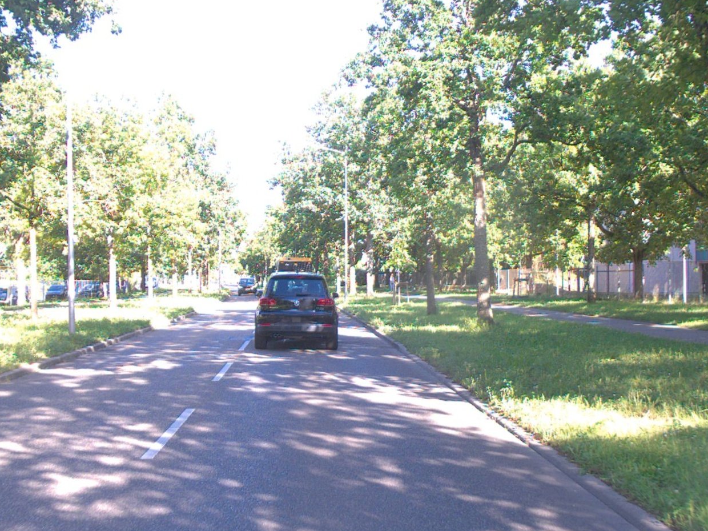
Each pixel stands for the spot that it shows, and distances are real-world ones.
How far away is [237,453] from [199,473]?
2.85 ft

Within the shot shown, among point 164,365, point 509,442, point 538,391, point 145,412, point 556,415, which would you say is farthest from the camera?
point 164,365

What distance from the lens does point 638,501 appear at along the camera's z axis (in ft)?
20.8

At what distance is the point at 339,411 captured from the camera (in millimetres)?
10631

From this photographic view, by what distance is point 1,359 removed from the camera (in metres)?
16.0

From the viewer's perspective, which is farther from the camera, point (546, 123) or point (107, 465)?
point (546, 123)

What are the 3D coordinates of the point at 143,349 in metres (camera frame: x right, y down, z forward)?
(-4.77, 1.82, 20.76)

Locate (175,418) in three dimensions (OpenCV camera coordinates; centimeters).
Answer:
(-196, 160, 1003)

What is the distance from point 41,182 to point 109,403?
54.7 feet

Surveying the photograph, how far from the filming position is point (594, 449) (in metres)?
7.72

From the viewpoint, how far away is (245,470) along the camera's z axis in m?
7.42

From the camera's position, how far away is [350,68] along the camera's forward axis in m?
22.8

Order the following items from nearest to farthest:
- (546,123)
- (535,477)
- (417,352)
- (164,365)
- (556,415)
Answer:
(535,477) → (556,415) → (164,365) → (417,352) → (546,123)

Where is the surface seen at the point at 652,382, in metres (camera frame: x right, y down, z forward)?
(3.98, 1.48, 12.34)

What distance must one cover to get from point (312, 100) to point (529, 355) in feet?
138

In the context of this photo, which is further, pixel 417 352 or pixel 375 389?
pixel 417 352

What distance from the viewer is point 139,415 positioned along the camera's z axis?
10316mm

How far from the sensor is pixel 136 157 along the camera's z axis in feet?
125

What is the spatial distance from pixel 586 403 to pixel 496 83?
1377cm

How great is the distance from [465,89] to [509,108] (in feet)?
3.93

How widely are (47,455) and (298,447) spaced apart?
223 cm

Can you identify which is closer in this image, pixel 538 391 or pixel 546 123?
pixel 538 391

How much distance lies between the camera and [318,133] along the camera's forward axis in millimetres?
57951
